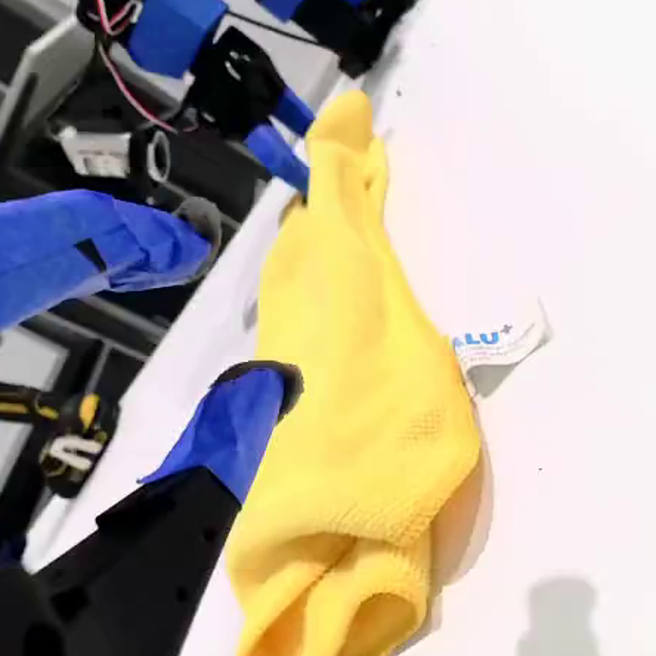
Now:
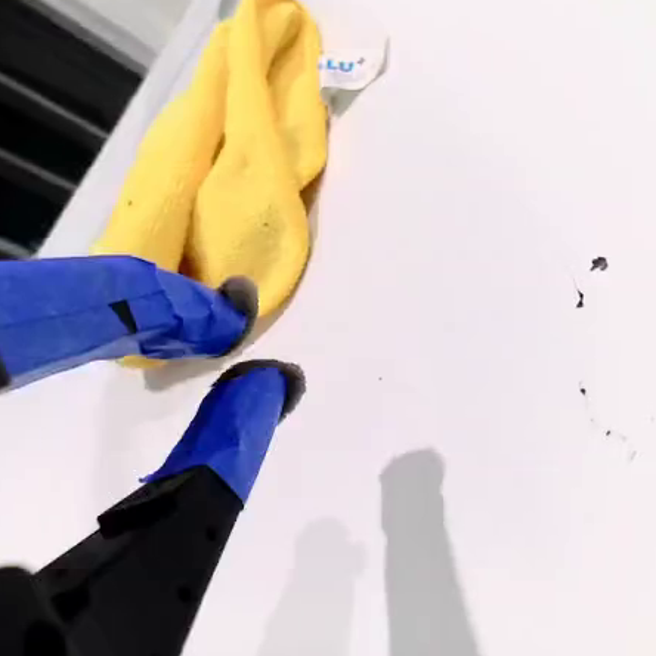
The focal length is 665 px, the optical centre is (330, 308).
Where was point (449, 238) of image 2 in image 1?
[619, 330]
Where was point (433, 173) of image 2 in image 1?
[597, 265]
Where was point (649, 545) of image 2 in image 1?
out of view
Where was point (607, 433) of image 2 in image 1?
out of view
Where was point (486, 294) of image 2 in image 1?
out of view
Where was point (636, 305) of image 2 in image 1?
out of view
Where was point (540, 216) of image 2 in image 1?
out of view
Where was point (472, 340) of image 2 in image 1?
[652, 436]
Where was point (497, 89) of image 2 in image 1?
out of view
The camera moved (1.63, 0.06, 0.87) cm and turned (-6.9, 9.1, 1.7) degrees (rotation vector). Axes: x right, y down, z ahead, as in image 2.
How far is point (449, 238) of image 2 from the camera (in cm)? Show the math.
In image 1: (619, 330)
Lens distortion: small
With the camera's turn undone = (619, 330) rotated by (6.9, -9.1, -1.7) degrees = (501, 244)
Shift in x = 501 - 449 = 52 px
Pixels from centre = 501 - 330 = 171 px
Depth = (focal length * move right - pixels from centre * move ahead) / shift = (665 * 1.63 - 171 * 0.87) / 52 = (1083.95 - 148.77) / 52 = 935.18 / 52 = 18.0 cm
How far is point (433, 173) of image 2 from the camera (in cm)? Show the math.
In image 1: (597, 265)
Lens distortion: small
With the camera's turn undone = (597, 265) rotated by (6.9, -9.1, -1.7) degrees = (481, 181)
Shift in x = 481 - 433 = 48 px
Pixels from centre = 481 - 330 = 151 px
Depth = (focal length * move right - pixels from centre * move ahead) / shift = (665 * 1.63 - 151 * 0.87) / 48 = (1083.95 - 131.37) / 48 = 952.58 / 48 = 19.8 cm
